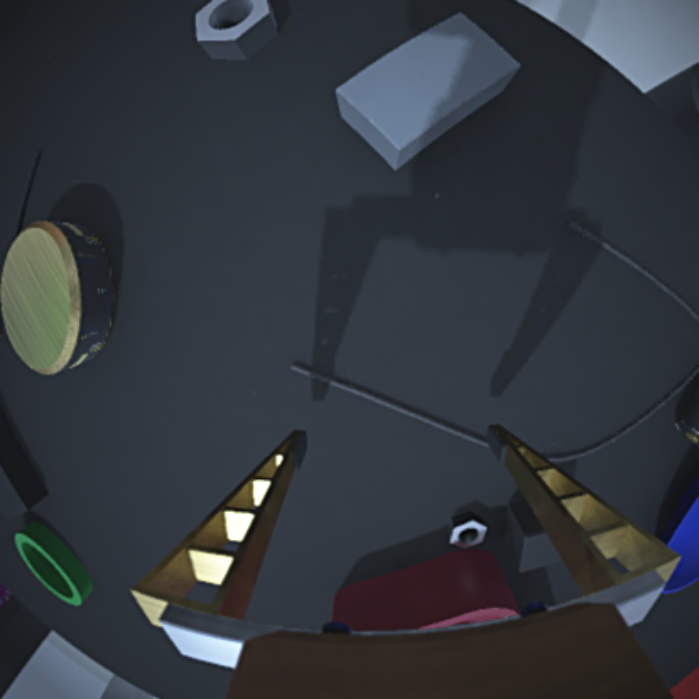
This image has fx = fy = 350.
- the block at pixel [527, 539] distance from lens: 14.6 cm.
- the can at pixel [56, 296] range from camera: 13.2 cm.
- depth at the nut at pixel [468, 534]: 17.8 cm.
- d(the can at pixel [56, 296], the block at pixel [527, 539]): 26.9 cm.
